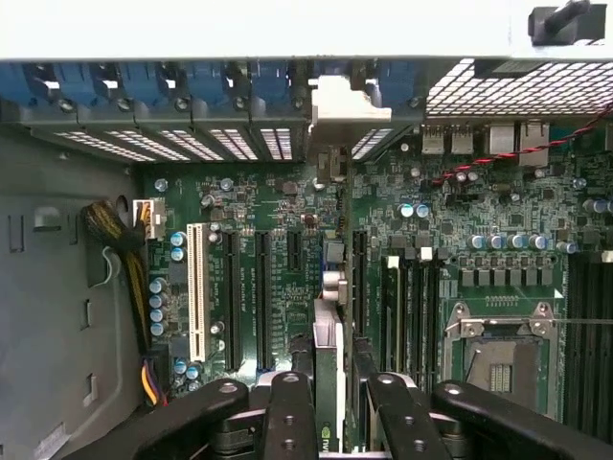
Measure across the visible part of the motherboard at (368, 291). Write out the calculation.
Physical size ≈ 27.3 cm
Edge pixels: (152, 320), (570, 265)
Apparent size = √((570 - 152)² + (320 - 265)²) = 422 px
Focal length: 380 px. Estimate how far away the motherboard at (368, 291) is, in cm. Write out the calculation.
Distance = focal length · physical size / apparent size = 380 · 27.3 / 422 = 24.6 cm
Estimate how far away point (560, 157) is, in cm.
24.2
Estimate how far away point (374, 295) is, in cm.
24.4
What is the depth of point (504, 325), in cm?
24.5
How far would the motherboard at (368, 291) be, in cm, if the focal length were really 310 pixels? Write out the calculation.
Distance = focal length · physical size / apparent size = 310 · 27.3 / 422 = 20.1 cm
